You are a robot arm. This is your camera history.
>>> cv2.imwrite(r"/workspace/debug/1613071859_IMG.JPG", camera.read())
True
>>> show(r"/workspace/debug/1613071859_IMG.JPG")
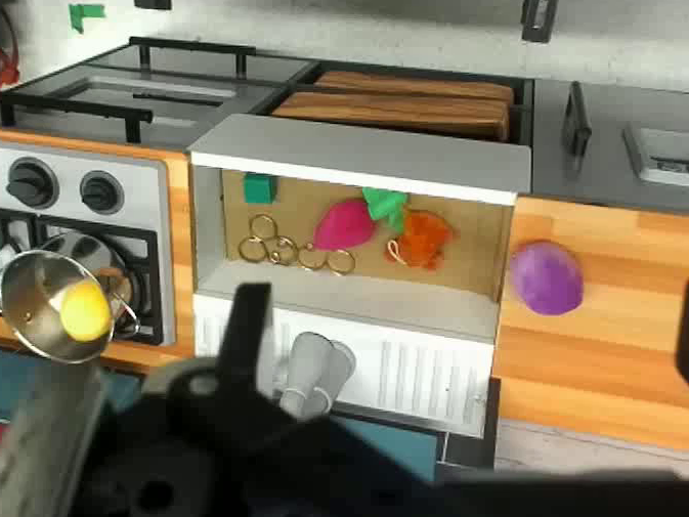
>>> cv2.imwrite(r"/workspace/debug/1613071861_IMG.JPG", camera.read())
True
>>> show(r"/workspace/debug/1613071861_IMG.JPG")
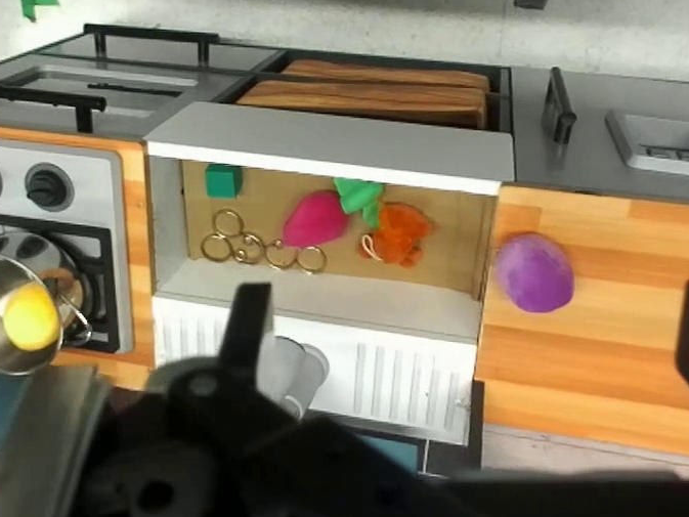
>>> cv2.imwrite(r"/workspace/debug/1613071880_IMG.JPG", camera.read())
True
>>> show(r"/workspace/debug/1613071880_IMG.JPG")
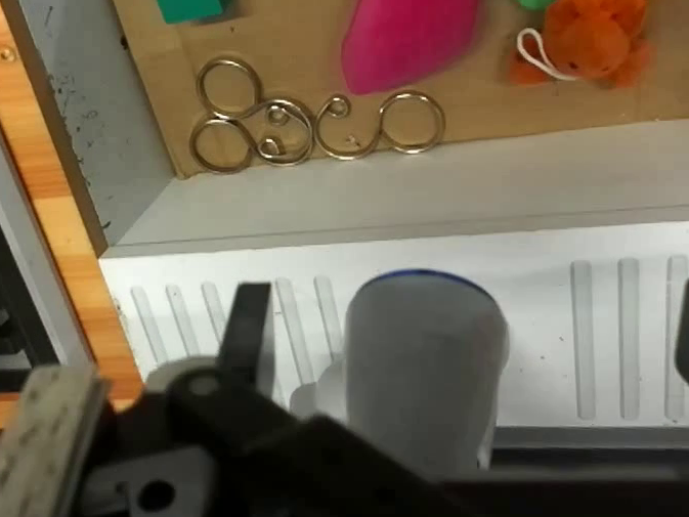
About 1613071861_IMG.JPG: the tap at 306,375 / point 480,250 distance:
9 inches.
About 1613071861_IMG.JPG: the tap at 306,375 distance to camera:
29 inches.
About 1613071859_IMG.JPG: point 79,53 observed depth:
56 inches.
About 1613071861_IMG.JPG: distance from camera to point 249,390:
5 inches.
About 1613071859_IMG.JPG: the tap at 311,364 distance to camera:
31 inches.
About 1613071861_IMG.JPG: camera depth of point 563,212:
25 inches.
